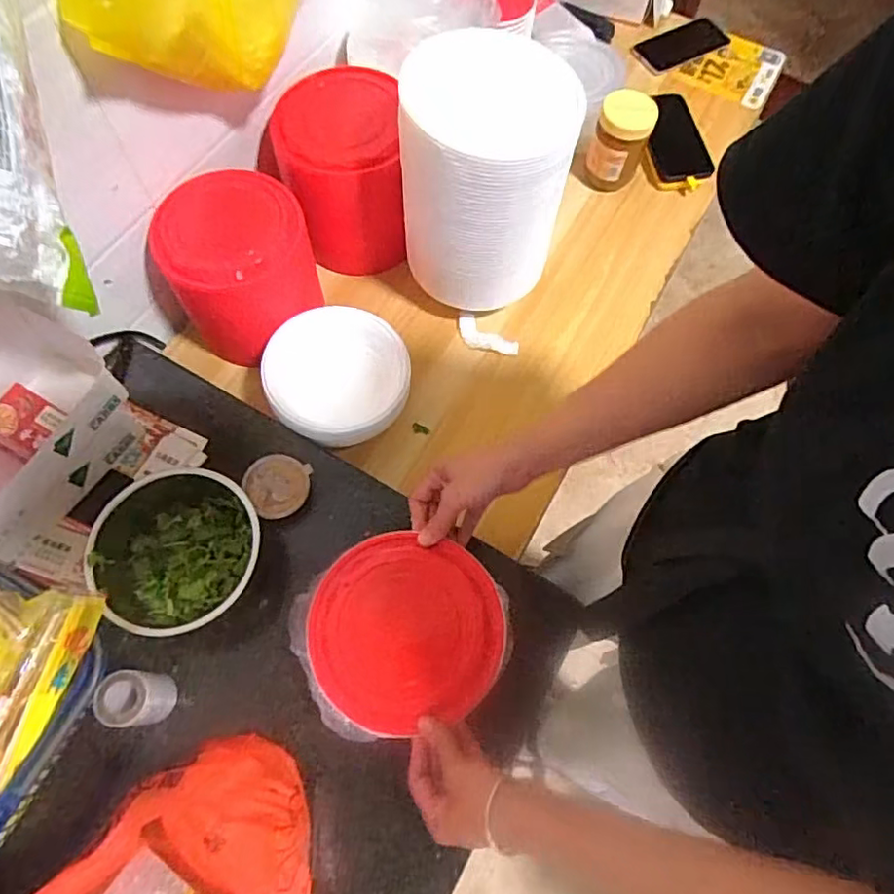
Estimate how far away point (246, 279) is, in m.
0.60
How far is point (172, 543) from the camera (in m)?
0.52
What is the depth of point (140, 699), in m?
0.49
